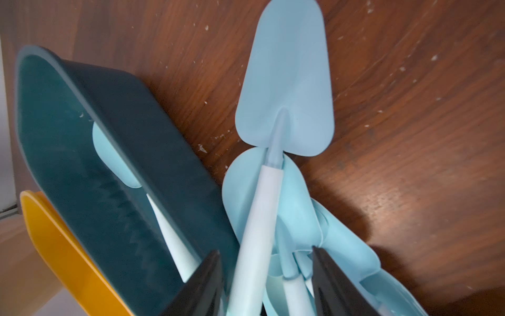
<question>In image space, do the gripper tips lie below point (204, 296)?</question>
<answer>no</answer>
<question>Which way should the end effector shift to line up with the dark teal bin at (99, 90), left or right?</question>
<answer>left</answer>
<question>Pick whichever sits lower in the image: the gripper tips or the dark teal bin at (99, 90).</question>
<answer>the gripper tips</answer>
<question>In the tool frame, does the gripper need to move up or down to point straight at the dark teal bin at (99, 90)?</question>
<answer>up</answer>
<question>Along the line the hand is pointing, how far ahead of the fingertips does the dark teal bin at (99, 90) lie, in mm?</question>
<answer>about 75 millimetres</answer>
